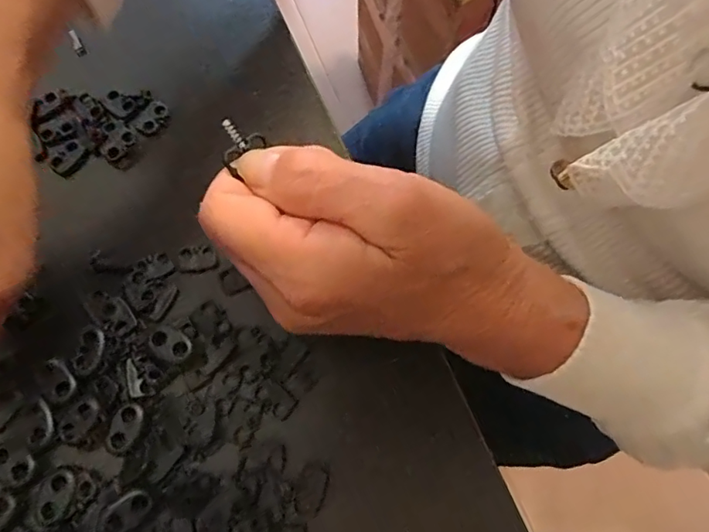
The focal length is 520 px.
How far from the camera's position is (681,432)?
0.192 m

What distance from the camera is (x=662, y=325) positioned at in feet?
0.649

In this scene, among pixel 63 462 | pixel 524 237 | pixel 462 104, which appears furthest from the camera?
pixel 462 104

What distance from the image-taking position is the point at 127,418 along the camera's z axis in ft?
0.686

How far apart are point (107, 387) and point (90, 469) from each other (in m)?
0.032

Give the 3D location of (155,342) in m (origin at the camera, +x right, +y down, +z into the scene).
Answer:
(-0.082, 0.032, 0.211)

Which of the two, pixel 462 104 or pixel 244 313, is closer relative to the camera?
pixel 244 313

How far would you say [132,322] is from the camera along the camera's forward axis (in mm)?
223

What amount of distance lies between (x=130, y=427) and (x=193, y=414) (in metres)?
0.025

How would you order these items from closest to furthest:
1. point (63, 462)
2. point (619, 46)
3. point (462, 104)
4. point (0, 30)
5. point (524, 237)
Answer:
point (0, 30) → point (619, 46) → point (63, 462) → point (524, 237) → point (462, 104)

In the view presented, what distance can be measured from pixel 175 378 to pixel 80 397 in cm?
3.9

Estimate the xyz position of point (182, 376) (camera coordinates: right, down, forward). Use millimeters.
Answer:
(-72, 46, 216)

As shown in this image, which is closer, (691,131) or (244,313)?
(691,131)

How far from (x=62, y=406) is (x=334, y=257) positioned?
0.139m

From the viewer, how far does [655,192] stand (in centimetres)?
18.0

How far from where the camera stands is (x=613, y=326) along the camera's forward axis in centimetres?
20.6

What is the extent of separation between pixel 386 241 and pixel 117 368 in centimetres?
13.3

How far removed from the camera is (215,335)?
225 mm

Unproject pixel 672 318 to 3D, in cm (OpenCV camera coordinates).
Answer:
(12.1, 2.0, 20.0)

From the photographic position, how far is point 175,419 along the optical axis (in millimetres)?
211

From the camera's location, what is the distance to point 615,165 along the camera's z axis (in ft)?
0.611
